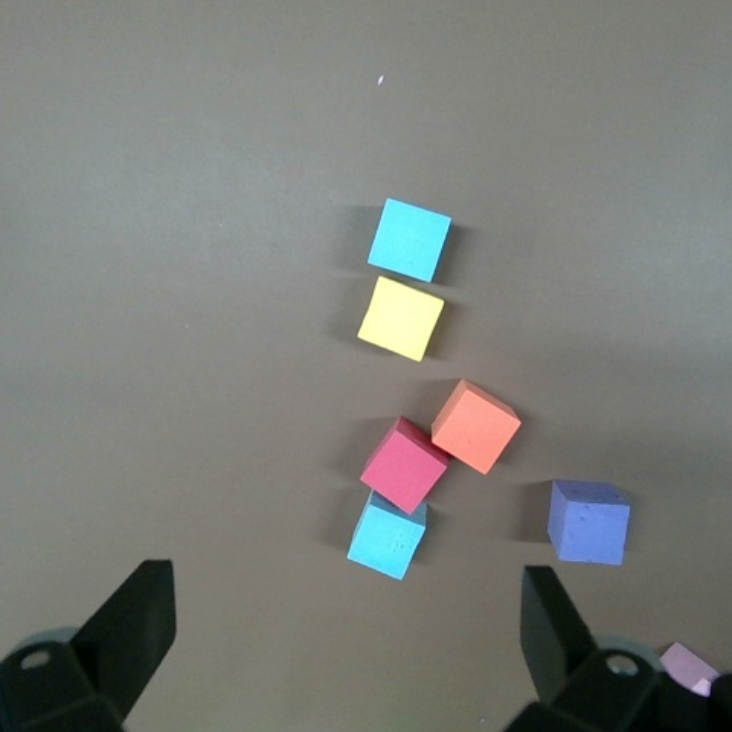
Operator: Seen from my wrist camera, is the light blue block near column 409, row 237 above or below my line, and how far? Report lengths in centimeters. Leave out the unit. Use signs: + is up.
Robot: 14.9
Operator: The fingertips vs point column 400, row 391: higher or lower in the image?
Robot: lower
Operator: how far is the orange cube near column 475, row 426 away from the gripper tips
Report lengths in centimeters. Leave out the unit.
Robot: 39.0
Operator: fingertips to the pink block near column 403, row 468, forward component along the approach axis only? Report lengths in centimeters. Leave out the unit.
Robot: 38.9
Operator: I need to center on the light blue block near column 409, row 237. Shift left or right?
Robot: right
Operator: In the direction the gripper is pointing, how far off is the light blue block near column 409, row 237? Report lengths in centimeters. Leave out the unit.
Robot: 37.0
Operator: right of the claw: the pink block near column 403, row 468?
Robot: yes
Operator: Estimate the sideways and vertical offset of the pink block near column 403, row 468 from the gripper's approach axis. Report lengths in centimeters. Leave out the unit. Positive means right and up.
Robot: (2.6, -6.3)
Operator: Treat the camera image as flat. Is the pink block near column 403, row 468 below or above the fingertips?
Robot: above
